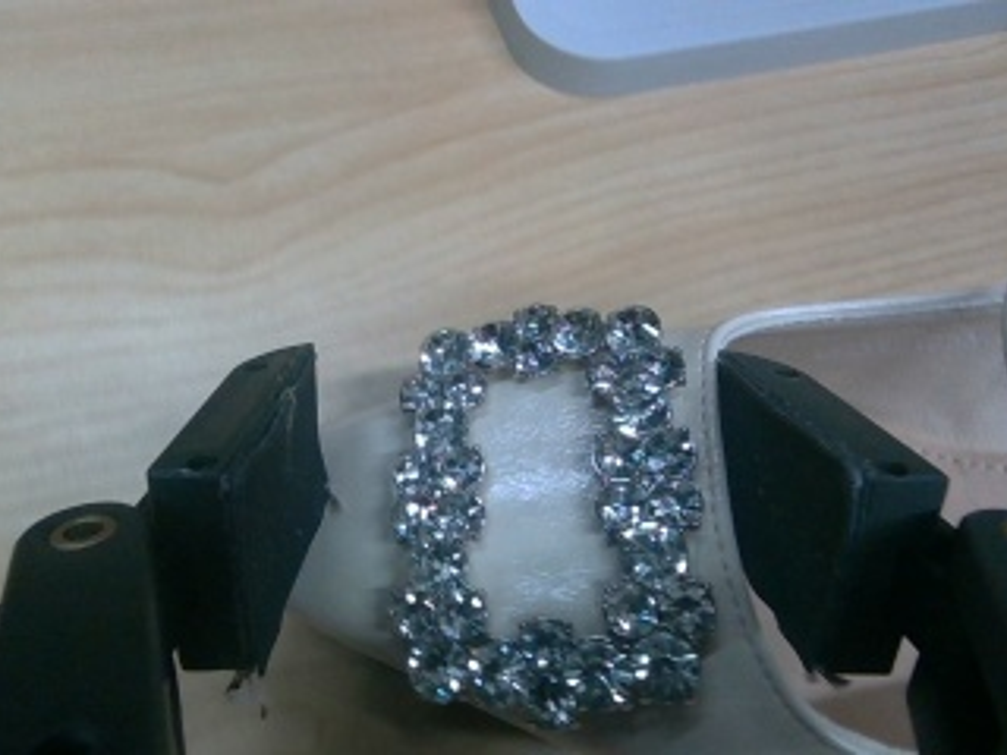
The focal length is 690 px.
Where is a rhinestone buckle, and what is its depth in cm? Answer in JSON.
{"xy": [545, 674], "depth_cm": 8.8}
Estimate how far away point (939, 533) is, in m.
0.069
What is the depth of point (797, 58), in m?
0.186
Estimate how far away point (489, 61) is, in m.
0.181
